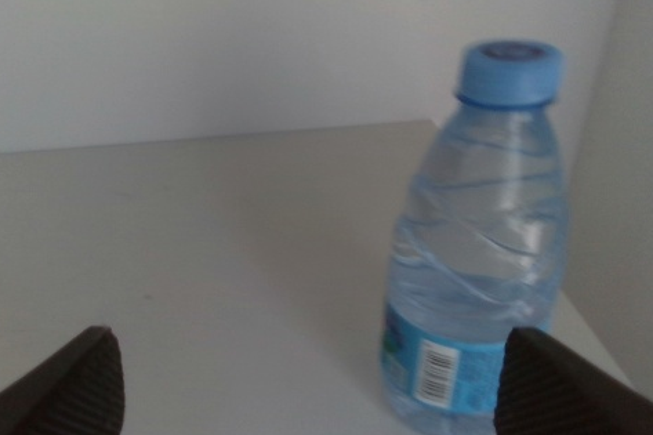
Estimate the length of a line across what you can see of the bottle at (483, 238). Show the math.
Physical span ≈ 6.4 cm
Endpoints: (396, 226), (565, 251)
Span in pixels = √((565 − 396)² + (251 − 226)²) = 171 px
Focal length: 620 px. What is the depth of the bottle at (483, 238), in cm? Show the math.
Depth = focal length × physical span ÷ span in pixels = 620 × 6.4 ÷ 171 = 23.2 cm
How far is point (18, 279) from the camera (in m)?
0.388
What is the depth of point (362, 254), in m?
0.403
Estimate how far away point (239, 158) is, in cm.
52.7
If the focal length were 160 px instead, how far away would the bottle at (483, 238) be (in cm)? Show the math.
Depth = focal length × physical span ÷ span in pixels = 160 × 6.4 ÷ 171 = 6.0 cm
